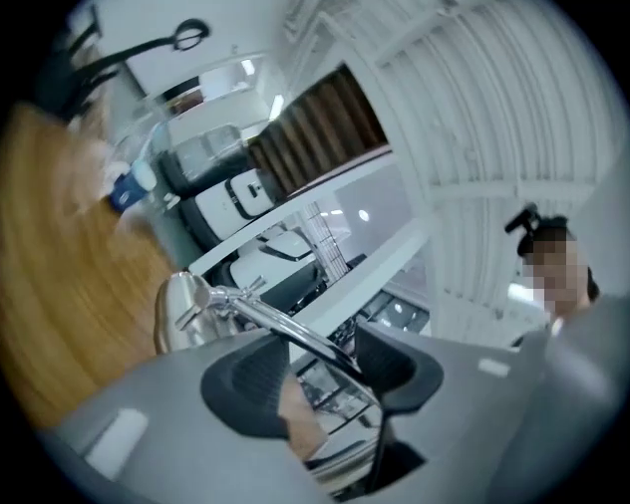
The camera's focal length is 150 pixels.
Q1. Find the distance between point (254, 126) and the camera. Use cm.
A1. About 226.4 cm

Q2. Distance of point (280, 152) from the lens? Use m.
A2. About 2.120 m

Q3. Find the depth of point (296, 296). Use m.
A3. About 1.420 m

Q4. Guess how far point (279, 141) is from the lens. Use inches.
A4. About 79.5 in

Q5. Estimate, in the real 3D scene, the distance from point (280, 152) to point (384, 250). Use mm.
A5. About 2129 mm

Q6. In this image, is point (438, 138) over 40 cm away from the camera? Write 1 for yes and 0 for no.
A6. 1

